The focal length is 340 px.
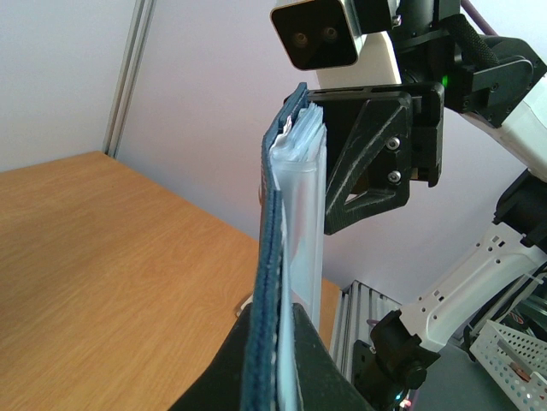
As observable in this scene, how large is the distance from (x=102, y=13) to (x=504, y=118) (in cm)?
73.0

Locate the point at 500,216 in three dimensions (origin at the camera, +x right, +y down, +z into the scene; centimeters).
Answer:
(29.6, 1.7, 42.8)

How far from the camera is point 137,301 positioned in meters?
0.512

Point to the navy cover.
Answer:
[267, 257]

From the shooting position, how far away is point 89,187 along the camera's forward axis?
0.710 metres

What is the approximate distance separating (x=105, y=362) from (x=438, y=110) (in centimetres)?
45.3

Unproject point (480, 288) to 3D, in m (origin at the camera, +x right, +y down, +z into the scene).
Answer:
(0.268, 0.110, 0.424)

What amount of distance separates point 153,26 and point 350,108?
737 millimetres

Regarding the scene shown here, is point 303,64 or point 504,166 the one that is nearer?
point 303,64

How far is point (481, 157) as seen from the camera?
66.8cm

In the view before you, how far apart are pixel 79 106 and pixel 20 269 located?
40.9 cm

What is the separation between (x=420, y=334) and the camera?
456mm

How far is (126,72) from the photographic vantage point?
79.4cm

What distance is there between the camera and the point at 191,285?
1.934ft

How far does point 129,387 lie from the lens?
1.317 ft

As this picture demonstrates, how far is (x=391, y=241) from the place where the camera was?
0.775m

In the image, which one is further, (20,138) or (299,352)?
(20,138)

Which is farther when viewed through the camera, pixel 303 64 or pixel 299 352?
pixel 303 64
